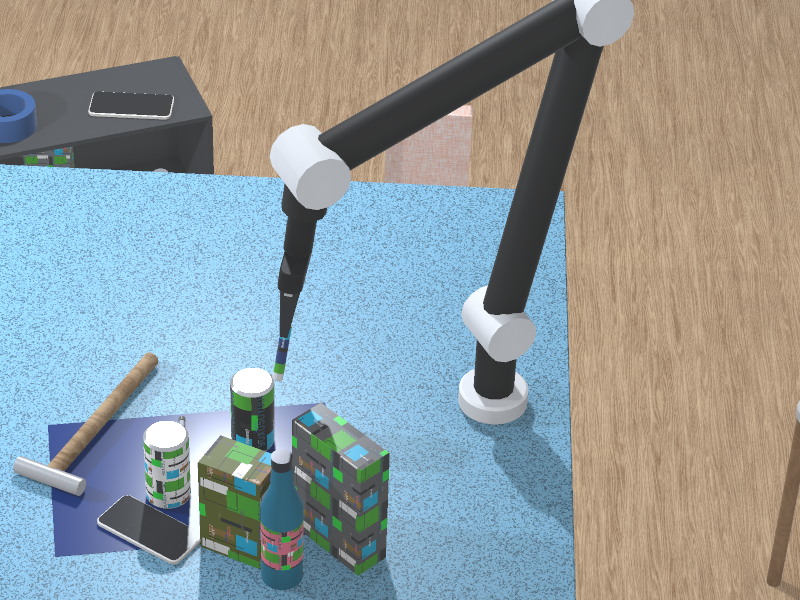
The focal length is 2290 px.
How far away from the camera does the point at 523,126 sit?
18.556 ft

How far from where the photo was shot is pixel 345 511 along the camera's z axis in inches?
127.07

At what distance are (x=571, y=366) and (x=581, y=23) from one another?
188.9 centimetres

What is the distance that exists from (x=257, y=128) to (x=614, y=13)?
254.9 cm

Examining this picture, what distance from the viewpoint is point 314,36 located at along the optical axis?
5.95 meters

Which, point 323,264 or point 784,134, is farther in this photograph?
point 784,134

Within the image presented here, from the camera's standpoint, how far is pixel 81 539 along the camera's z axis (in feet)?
10.89

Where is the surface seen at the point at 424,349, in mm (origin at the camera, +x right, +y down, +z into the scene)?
(39, 80, 3677)

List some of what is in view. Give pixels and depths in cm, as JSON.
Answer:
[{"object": "box", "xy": [341, 487], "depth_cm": 320.7}, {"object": "can", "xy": [252, 408], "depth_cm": 341.1}]

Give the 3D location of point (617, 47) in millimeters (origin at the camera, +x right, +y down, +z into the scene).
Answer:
(566, -657, 5951)

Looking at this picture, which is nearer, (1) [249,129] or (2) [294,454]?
(2) [294,454]

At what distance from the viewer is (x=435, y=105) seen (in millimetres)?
3120

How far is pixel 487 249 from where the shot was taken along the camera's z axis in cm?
388.8

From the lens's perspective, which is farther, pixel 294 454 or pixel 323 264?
pixel 323 264

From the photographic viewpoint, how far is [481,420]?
3.54 metres

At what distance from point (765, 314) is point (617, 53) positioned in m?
1.09

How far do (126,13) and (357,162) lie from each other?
3020 millimetres

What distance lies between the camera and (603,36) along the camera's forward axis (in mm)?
3165
